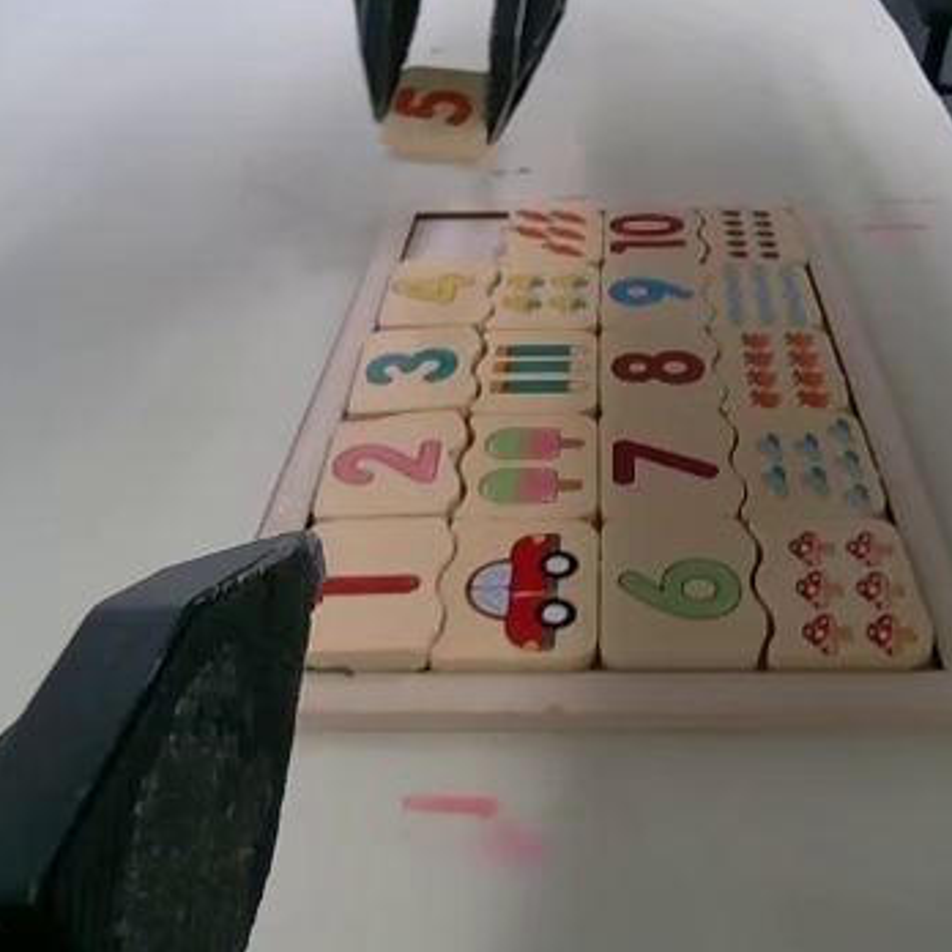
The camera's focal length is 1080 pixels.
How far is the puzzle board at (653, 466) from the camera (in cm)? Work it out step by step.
Physical size ≈ 13.0 cm
Edges: (285, 466), (915, 466)
Size in pixels = 915 - 285 = 630 px
Distance = focal length * physical size / size in pixels = 1080 * 13.0 / 630 = 22.3 cm
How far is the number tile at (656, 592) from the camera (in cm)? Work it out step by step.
Physical size ≈ 2.6 cm
Edges: (605, 592), (753, 592)
Size in pixels = 753 - 605 = 148 px
Distance = focal length * physical size / size in pixels = 1080 * 2.6 / 148 = 19.0 cm
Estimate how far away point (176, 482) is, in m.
0.221
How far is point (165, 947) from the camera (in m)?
0.066
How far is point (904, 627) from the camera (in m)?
0.183
